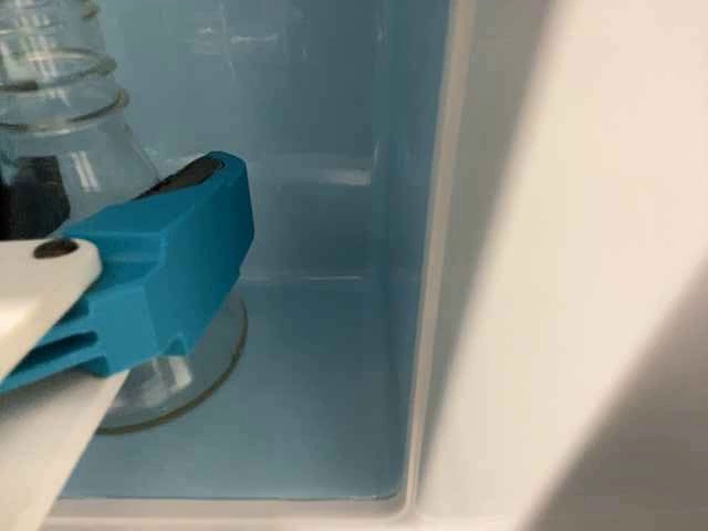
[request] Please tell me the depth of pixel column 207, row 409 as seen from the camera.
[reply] roughly 186 mm
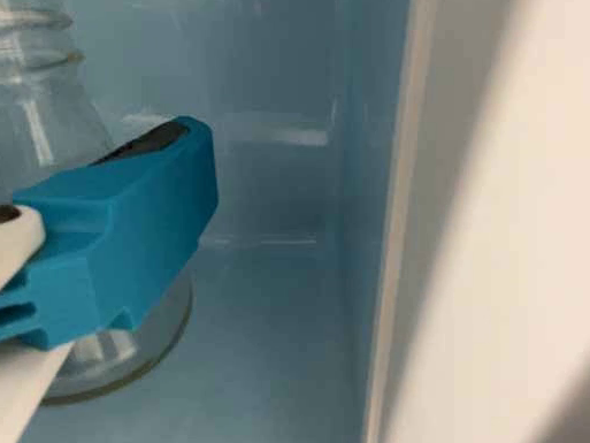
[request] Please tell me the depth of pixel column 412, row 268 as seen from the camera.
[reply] roughly 98 mm
